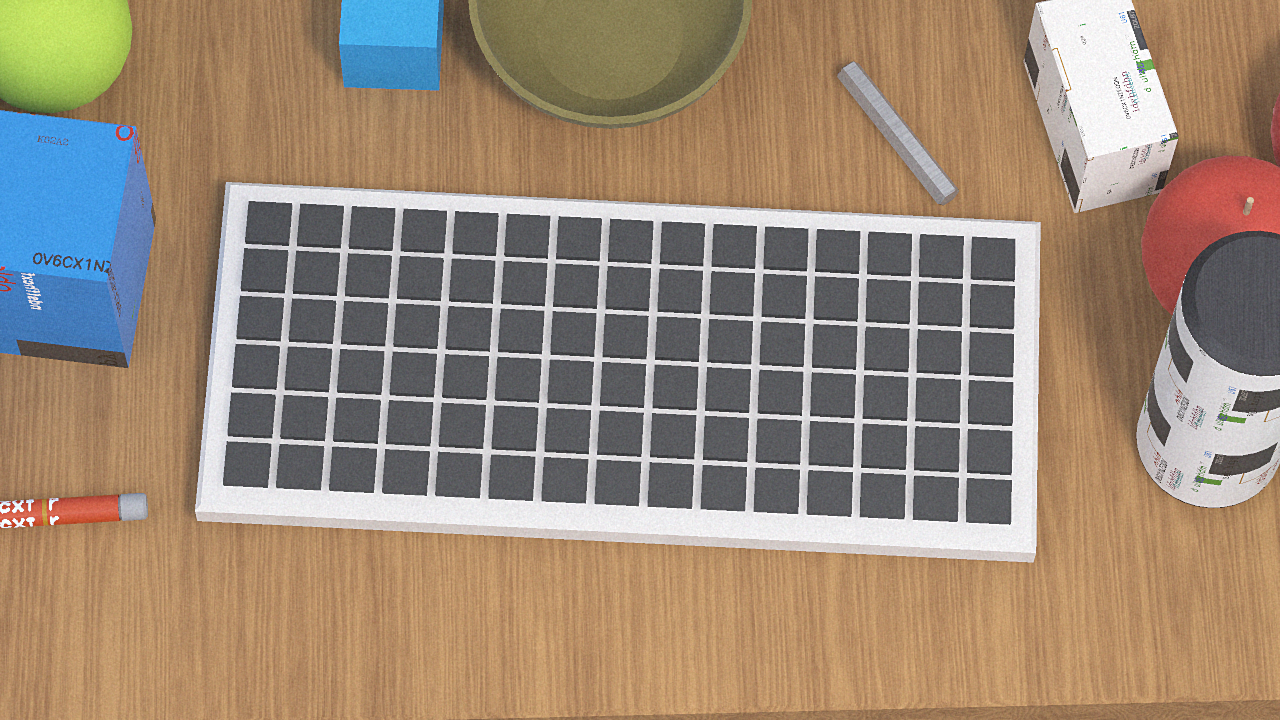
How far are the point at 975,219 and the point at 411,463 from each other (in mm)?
228

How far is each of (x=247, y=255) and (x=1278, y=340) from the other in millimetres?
383

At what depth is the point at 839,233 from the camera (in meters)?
1.571

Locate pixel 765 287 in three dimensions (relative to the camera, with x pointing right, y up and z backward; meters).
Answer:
(0.046, 0.026, -1.562)

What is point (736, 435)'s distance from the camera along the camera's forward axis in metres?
1.540

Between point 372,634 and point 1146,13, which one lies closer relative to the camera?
point 372,634

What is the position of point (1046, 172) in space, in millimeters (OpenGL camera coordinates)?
(152, 70, -1600)

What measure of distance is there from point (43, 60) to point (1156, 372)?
0.418 m

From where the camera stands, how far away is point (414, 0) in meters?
1.584

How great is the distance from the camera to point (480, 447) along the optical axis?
5.046 ft

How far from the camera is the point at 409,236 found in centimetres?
156.8

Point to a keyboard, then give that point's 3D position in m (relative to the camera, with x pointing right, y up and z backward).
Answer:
(624,372), at (-0.006, -0.005, -1.548)

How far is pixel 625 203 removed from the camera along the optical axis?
1.578 meters

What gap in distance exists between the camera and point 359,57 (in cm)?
158.6

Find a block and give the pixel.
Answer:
[391,43]

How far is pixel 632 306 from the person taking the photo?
5.113ft

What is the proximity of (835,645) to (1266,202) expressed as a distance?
221 millimetres
